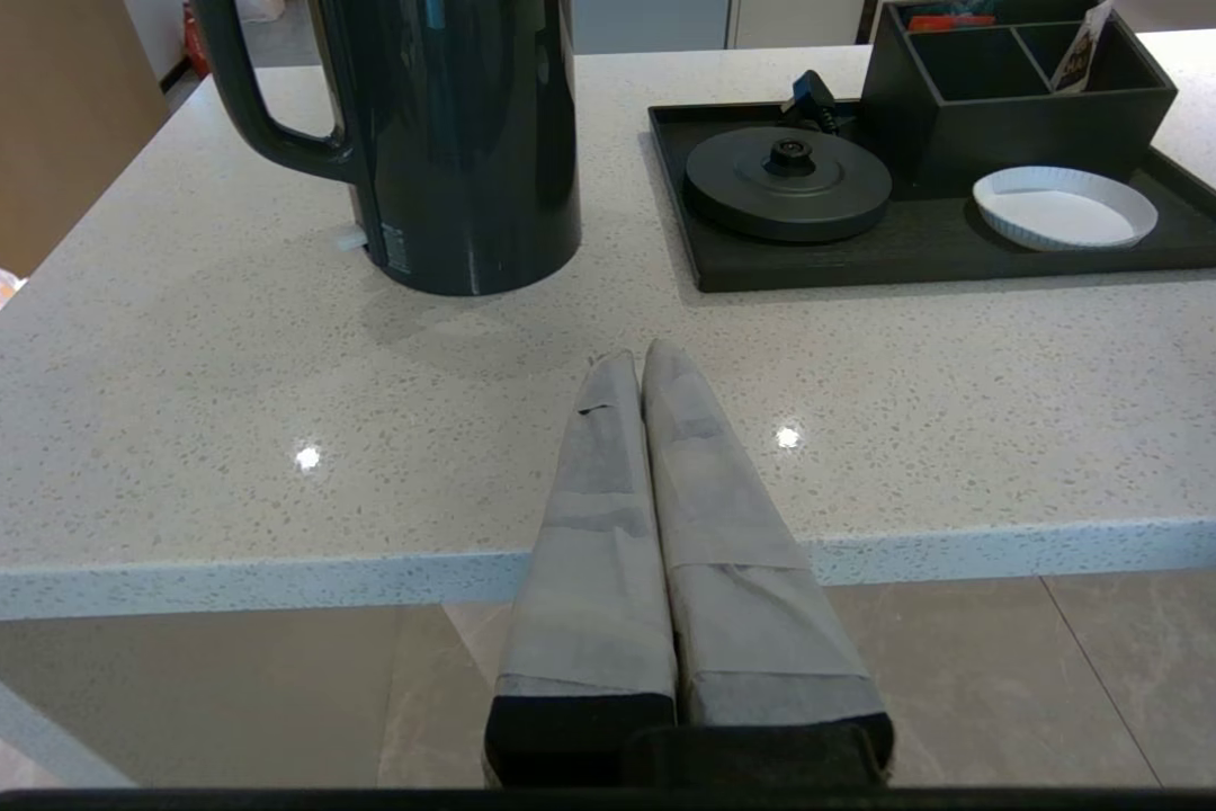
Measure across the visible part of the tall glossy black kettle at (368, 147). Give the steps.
Physical size ≈ 16.7 cm
Edge pixels: (252, 147), (574, 147)
Size in the image = 574 − 252 = 322 px
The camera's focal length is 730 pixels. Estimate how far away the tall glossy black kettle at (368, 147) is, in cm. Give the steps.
Depth = focal length × physical size ÷ size in the image = 730 × 16.7 ÷ 322 = 37.9 cm
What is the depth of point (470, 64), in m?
0.34
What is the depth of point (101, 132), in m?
1.96
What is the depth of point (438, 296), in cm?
44.4
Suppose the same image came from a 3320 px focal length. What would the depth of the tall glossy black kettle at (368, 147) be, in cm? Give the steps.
Depth = focal length × physical size ÷ size in the image = 3320 × 16.7 ÷ 322 = 172.2 cm
